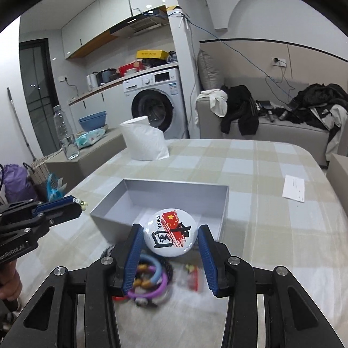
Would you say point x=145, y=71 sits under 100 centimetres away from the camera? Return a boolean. False
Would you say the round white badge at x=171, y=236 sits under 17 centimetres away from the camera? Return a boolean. True
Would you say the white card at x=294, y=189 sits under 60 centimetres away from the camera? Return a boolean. True
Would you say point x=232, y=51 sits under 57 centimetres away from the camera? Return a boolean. False
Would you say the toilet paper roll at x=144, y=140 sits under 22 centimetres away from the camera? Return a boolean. False
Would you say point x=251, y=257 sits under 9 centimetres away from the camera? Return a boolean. False
